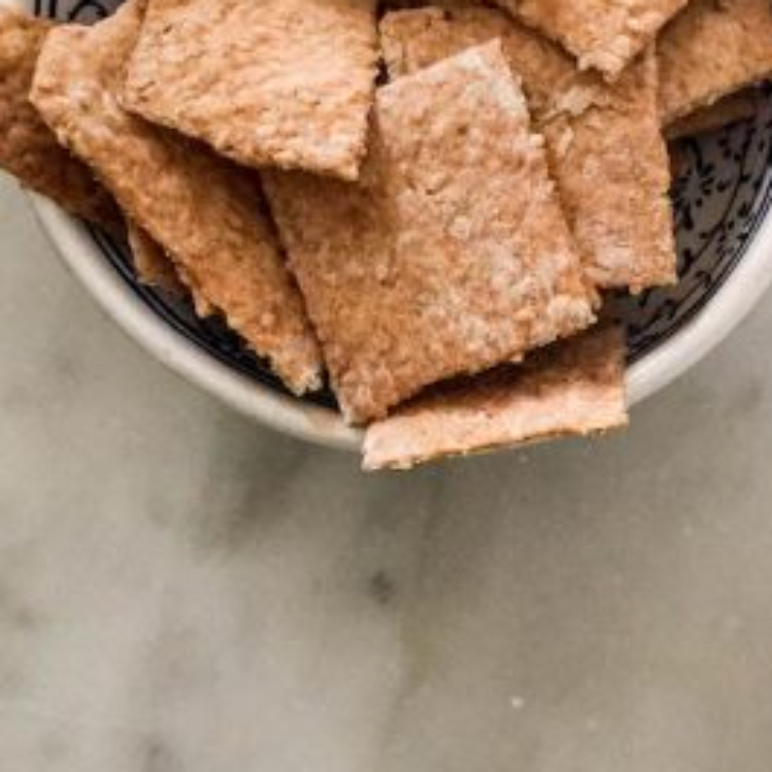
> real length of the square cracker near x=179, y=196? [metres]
Somewhere around 0.069m.
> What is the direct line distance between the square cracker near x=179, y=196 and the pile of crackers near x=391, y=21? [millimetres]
Approximately 44mm.
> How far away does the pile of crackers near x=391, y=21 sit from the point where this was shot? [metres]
The pile of crackers near x=391, y=21 sits about 0.587m away.
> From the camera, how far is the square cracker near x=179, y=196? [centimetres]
57.9cm.
